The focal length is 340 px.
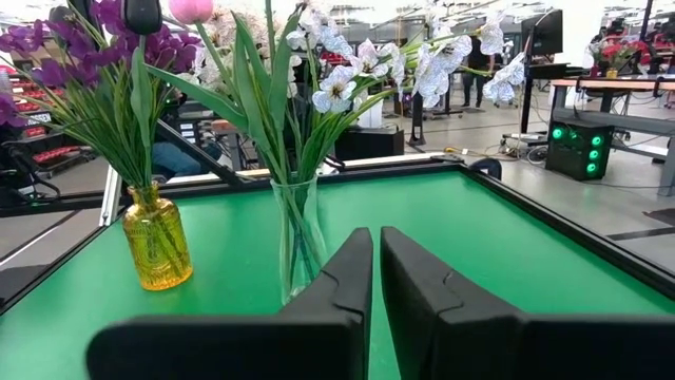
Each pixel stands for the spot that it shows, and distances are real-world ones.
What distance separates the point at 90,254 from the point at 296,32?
1.688 feet

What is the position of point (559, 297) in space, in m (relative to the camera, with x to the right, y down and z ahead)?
(0.237, 0.116, 0.359)

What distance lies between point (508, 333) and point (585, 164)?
419.2 centimetres

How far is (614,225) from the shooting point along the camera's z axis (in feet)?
7.99

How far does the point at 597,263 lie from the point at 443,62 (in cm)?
35.0

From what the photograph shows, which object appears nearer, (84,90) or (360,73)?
(360,73)

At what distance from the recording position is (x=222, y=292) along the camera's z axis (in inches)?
16.61

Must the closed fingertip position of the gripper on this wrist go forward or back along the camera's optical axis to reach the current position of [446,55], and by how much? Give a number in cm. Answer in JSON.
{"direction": "forward", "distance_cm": 13.8}

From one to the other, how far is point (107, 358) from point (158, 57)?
42.0cm

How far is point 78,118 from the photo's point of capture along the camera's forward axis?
370 millimetres

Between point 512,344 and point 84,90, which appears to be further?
point 84,90

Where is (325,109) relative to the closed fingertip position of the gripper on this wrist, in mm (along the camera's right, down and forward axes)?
(-19, -82, 167)

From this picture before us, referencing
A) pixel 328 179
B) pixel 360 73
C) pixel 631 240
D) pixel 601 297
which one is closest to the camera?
pixel 360 73

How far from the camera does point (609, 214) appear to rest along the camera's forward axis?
102.39 inches

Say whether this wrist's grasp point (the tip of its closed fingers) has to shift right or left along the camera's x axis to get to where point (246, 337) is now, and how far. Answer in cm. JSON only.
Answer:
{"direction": "left", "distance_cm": 1.9}

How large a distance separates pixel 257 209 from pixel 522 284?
47.8 cm

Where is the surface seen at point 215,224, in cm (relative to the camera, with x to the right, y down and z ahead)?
(-21.9, 6.7, 62.4)

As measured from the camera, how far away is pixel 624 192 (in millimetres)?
2960

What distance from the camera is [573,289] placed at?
36.9 centimetres

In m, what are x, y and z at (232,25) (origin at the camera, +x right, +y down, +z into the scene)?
(-0.089, -0.139, 0.293)

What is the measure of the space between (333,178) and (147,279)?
1.523 ft

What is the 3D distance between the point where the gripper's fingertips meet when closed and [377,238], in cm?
43.7

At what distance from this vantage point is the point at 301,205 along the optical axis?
339 millimetres

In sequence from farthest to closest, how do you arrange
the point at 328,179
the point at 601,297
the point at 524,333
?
1. the point at 328,179
2. the point at 601,297
3. the point at 524,333

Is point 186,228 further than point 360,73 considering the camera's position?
Yes

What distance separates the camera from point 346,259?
8.1 cm

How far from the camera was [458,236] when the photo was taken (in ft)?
1.66
